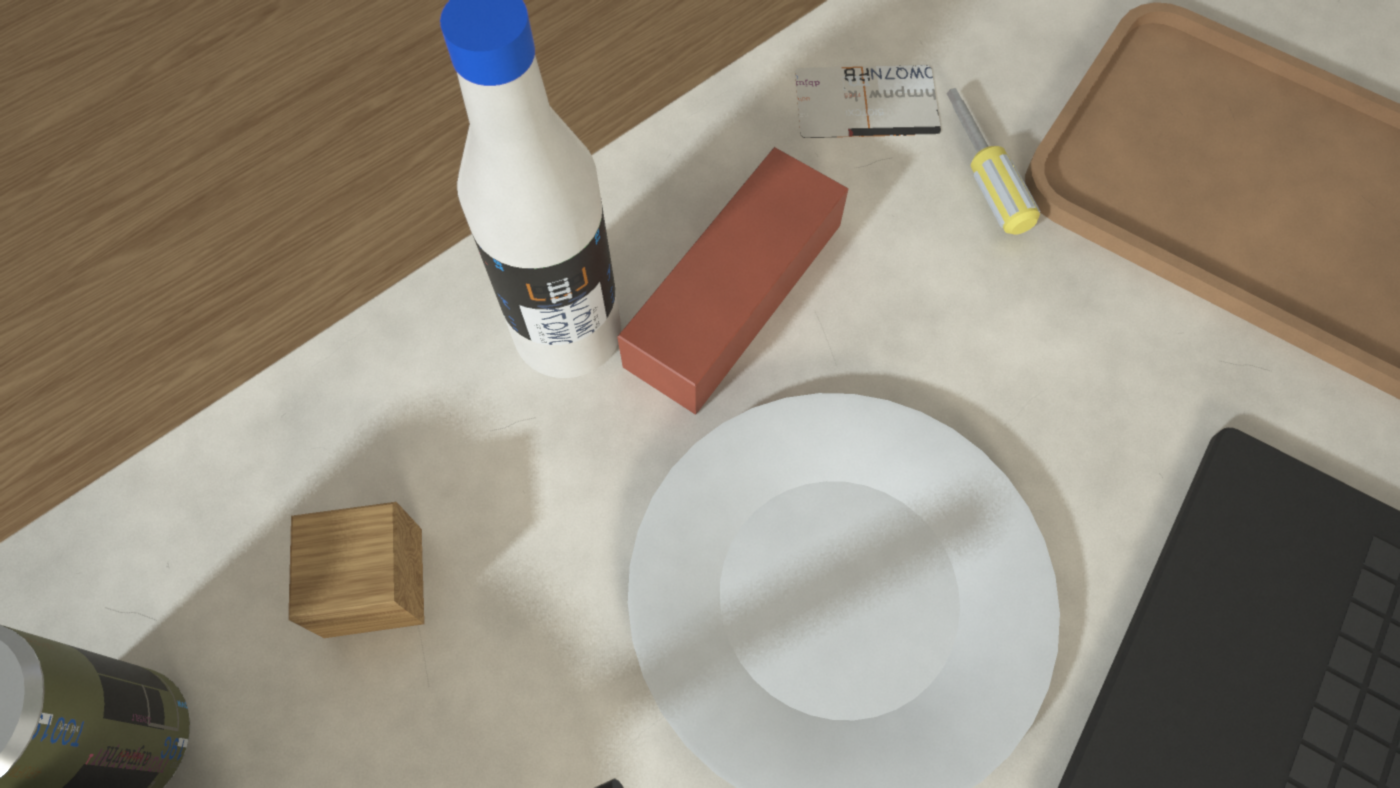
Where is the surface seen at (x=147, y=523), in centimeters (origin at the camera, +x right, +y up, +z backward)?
(-28.3, -6.6, -50.9)

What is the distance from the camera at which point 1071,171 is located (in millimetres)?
592

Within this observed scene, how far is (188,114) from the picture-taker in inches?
58.72

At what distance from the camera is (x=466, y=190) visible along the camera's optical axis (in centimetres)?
41.2

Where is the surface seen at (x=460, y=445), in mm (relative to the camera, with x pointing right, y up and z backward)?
(-127, -27, -526)

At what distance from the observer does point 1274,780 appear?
17.59 inches

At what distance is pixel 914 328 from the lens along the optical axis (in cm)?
55.3

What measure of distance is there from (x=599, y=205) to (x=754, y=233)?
0.393 feet

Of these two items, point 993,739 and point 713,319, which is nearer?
point 993,739

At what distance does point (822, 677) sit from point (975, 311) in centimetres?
22.2

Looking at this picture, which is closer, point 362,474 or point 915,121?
point 362,474

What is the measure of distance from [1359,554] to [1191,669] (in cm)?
10.8

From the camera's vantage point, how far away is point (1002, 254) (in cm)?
57.2

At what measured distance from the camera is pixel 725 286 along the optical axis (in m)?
0.520

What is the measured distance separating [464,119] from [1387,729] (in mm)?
1352

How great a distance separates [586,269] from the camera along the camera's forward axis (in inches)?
17.93
